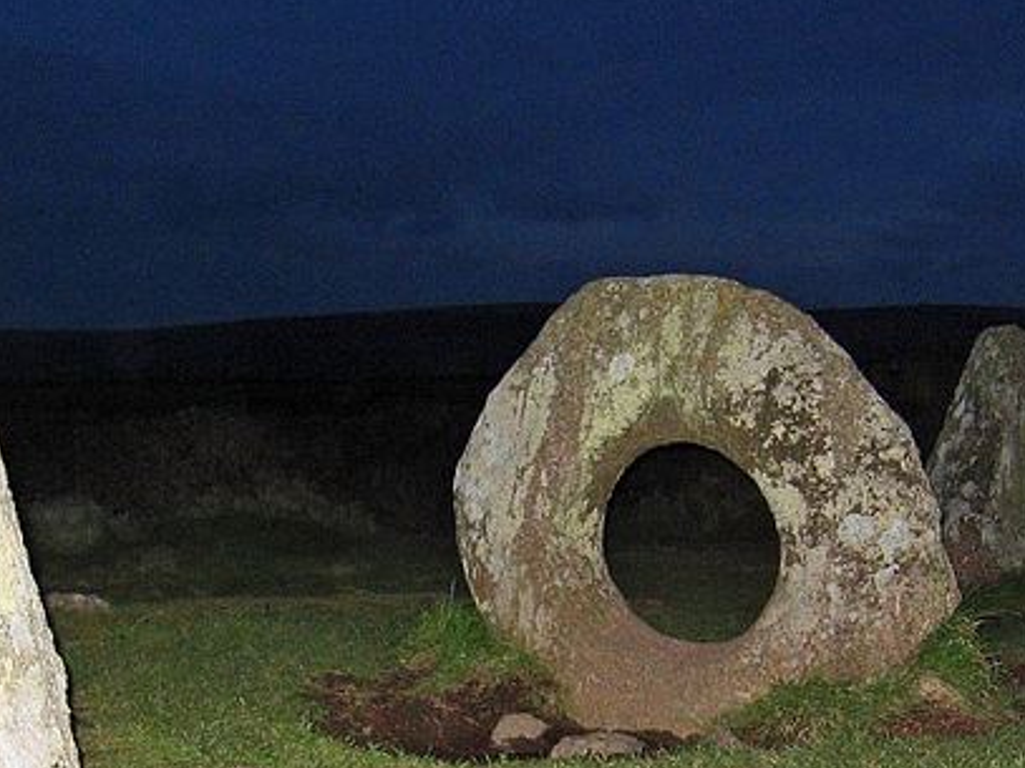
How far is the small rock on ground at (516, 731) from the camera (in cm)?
942.2
